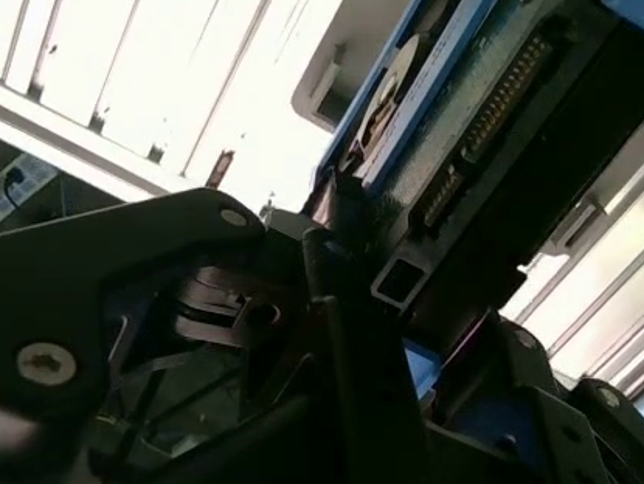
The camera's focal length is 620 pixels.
What is the distance between the camera and point x=261, y=151? (Unit: meters)
0.401 m.

Along the viewing direction, how far away is point x=430, y=76? (Unit: meters)
0.140 m.

Tell me how far it is between point x=272, y=233 and point x=332, y=250. (Unit: meters)
0.012 m.

How far away does point x=332, y=250 sit from the point where this was shot? (Unit: meters)
0.116 m.

